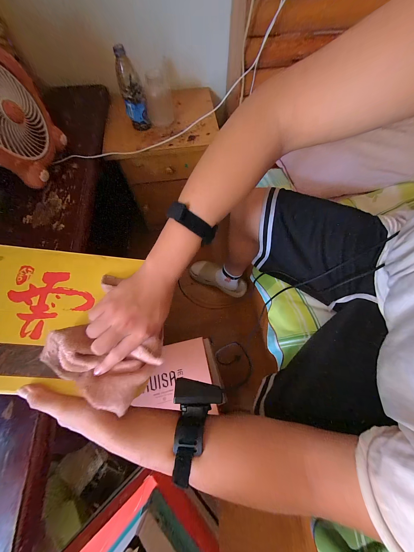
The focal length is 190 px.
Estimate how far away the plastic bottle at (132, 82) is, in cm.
60.3
